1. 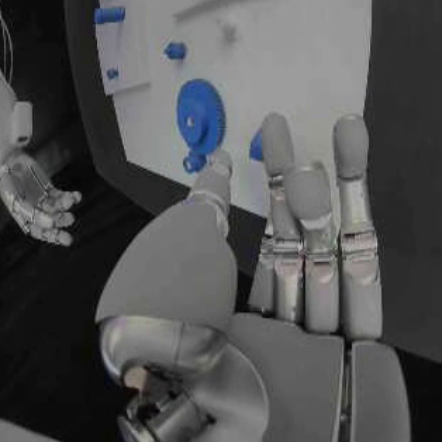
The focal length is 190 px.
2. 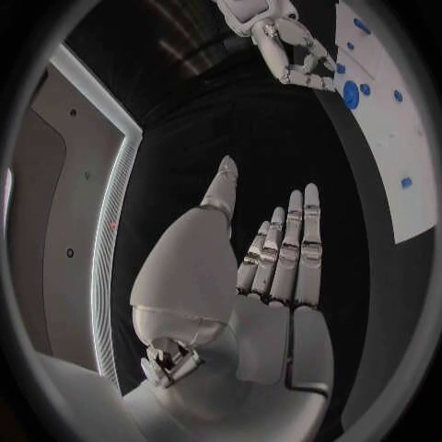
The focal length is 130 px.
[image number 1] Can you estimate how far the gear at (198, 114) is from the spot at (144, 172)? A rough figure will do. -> 22 centimetres
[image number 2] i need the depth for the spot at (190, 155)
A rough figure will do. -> 90 centimetres
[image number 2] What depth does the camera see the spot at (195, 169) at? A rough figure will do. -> 84 centimetres
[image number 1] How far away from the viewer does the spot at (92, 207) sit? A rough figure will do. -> 120 centimetres
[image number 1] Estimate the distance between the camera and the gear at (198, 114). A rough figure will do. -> 16 centimetres
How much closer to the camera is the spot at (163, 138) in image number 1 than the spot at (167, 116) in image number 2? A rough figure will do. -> 100 centimetres
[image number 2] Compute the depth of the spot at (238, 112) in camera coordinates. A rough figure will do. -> 87 centimetres
